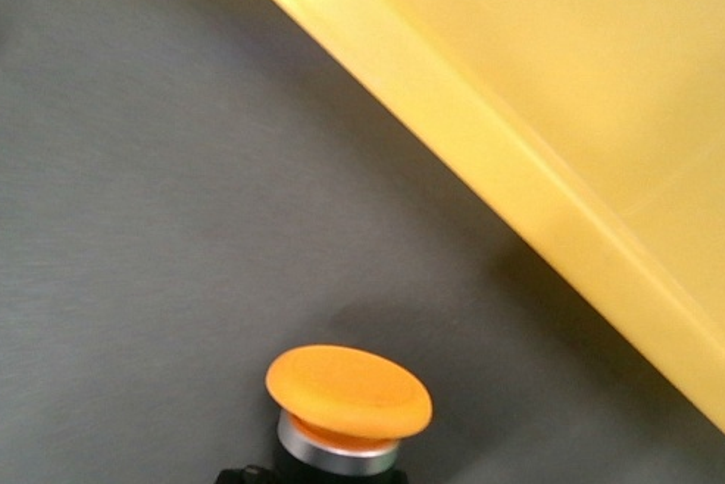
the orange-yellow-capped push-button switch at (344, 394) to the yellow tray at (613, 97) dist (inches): 4
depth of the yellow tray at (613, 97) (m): 0.15
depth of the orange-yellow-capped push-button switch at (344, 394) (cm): 13
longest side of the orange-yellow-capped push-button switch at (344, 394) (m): 0.04
